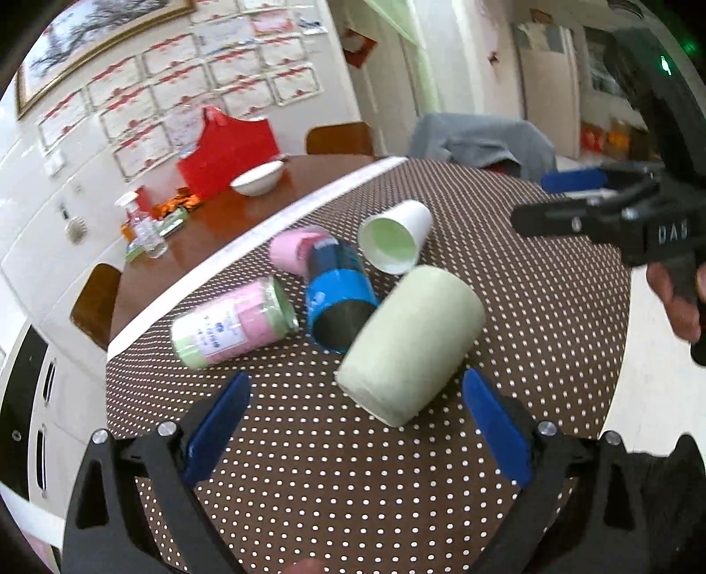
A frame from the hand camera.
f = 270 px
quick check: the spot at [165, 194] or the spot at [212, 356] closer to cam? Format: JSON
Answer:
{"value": "spot at [212, 356]"}
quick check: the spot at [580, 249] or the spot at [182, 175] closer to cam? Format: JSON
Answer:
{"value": "spot at [580, 249]"}
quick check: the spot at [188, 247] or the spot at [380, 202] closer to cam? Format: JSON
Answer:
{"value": "spot at [380, 202]"}
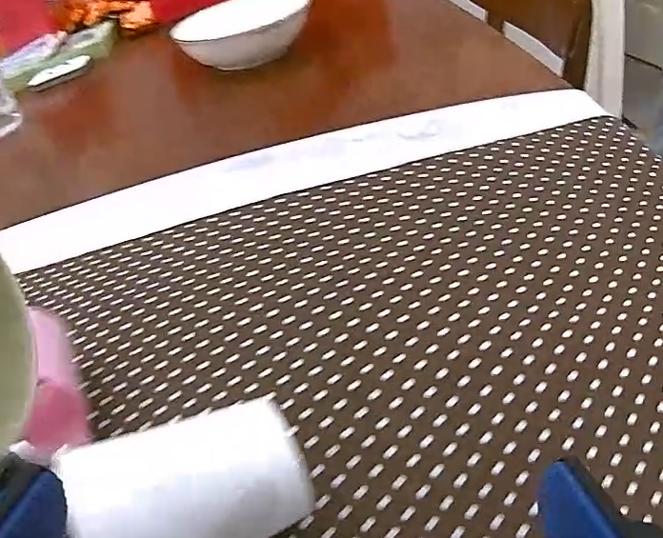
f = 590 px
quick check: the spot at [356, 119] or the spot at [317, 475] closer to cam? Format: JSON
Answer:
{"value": "spot at [317, 475]"}
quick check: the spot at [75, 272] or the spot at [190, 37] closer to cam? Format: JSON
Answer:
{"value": "spot at [75, 272]"}
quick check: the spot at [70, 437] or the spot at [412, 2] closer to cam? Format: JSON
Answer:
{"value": "spot at [70, 437]"}
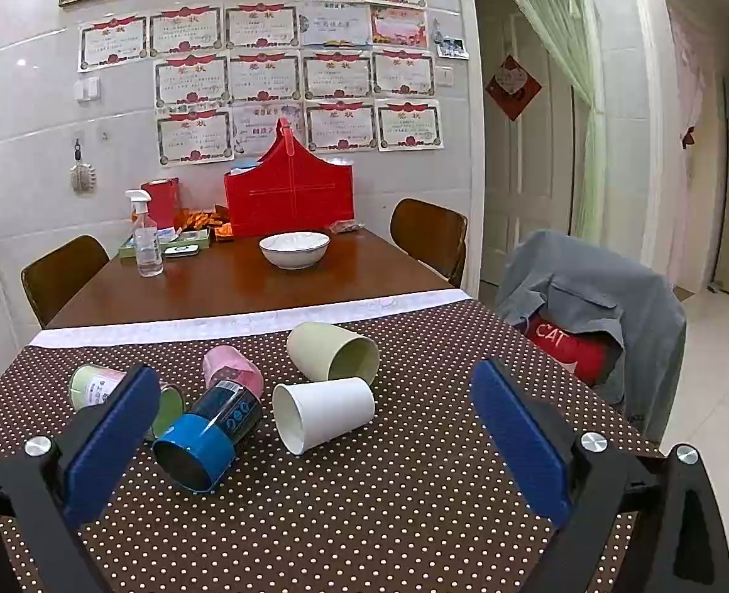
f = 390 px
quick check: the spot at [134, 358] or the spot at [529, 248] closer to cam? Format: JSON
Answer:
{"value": "spot at [134, 358]"}
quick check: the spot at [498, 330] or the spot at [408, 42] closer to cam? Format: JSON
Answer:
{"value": "spot at [498, 330]"}
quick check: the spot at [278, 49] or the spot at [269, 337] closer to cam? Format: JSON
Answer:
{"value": "spot at [269, 337]"}
